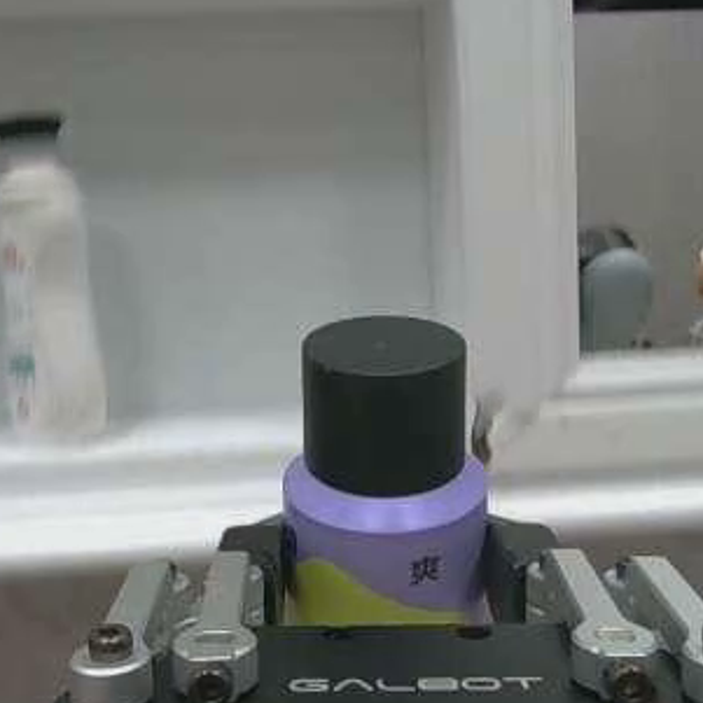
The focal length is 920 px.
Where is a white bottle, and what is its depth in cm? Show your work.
Position in the image: (57, 370)
Opposite edges: (37, 116), (59, 438)
Span in pixels = sqrt((59 - 37)**2 + (438 - 116)**2) = 323 px
Actual span ~ 14.2 cm
Distance = focal length * actual span / span in pixels = 920 * 14.2 / 323 = 40.4 cm
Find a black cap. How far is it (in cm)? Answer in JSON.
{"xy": [31, 124], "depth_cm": 40.3}
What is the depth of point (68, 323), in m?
0.41
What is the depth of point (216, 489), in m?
0.39
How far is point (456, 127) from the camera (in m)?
0.38
